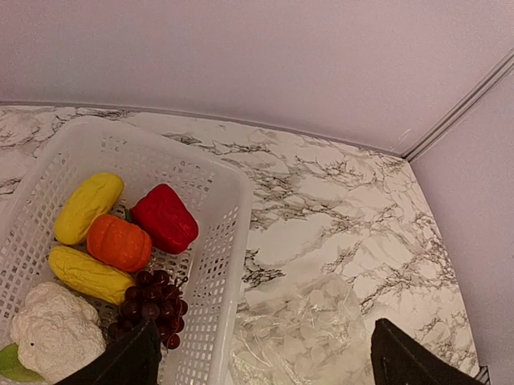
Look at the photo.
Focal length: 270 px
(1) To hold on to the red pepper @ (161,214) with a single half-width crop, which side should I cut away, right or left?
1. right 2. left
Solution: 1
(2) With pixel x increasing to the right, is the red pepper @ (161,214)'s x-coordinate minus the image centre's x positive or negative?
1. negative 2. positive
Solution: 1
